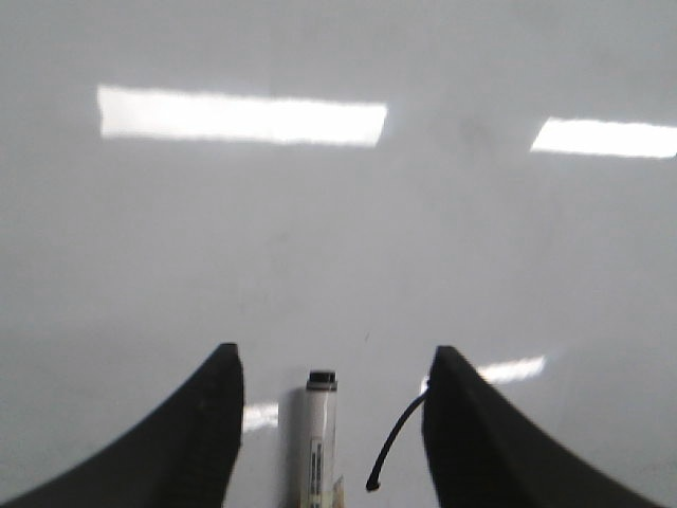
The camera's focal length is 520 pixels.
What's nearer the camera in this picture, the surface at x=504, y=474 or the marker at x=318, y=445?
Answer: The nearer one is the surface at x=504, y=474.
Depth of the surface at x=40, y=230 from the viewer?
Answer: It's about 22.7 cm away.
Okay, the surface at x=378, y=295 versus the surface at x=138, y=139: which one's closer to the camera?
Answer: Should be the surface at x=138, y=139.
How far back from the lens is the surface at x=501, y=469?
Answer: Its depth is about 7.2 cm.
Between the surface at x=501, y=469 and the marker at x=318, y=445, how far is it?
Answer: I get 19.0 cm.
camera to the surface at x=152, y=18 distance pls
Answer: That's 26.3 cm.
